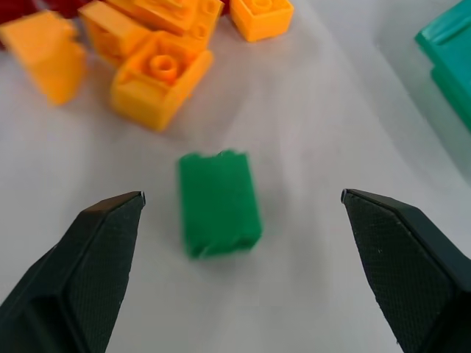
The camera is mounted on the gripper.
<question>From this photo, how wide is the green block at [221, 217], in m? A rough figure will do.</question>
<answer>around 0.03 metres</answer>
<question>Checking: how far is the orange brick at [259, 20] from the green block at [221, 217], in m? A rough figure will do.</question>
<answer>around 0.13 metres</answer>
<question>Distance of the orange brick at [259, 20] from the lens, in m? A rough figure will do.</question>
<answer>around 0.18 metres</answer>
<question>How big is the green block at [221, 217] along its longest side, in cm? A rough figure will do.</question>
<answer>around 4 centimetres</answer>
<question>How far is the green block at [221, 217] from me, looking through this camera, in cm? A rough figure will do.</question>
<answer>around 12 centimetres</answer>
